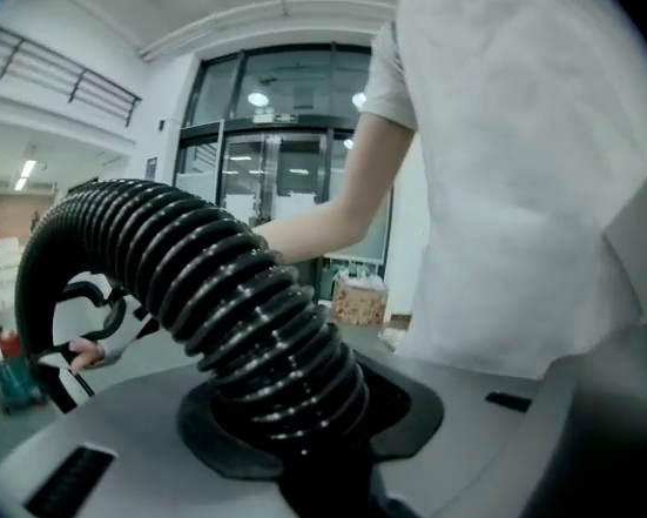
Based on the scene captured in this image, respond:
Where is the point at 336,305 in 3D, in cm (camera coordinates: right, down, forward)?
(15.9, 56.6, 210.2)

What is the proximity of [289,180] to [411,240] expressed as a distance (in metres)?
1.828

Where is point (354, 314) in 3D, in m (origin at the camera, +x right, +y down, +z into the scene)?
(0.378, 0.675, 2.118)

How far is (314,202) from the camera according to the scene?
93.03 inches

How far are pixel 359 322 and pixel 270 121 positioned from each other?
3026 millimetres

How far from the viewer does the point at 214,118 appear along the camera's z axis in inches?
87.77

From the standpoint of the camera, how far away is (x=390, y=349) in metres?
1.643

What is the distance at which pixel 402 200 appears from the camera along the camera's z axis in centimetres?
216.2

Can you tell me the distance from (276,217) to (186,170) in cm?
191.2

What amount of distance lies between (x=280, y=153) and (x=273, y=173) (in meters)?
0.312

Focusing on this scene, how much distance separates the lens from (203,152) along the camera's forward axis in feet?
7.581

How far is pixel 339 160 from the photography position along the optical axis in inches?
90.34

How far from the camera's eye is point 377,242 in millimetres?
2495

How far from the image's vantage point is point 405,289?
7.476ft
